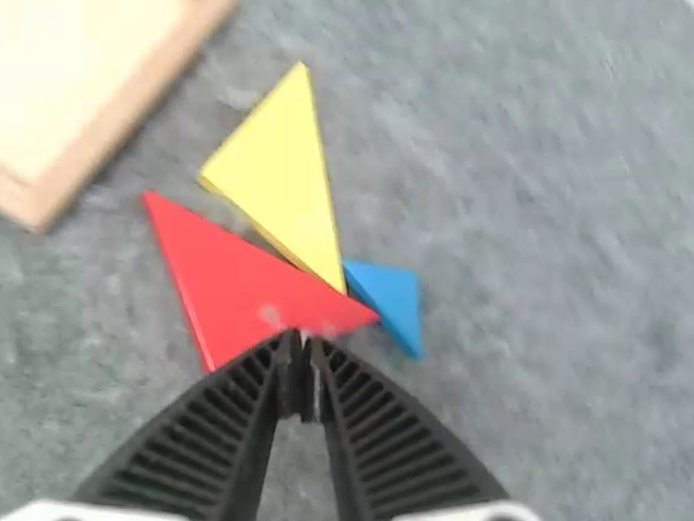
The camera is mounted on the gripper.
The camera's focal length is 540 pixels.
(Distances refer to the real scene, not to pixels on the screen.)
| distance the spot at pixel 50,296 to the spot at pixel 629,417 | 0.252 m |
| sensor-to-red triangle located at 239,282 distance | 0.189 m |
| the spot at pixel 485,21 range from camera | 0.293 m |
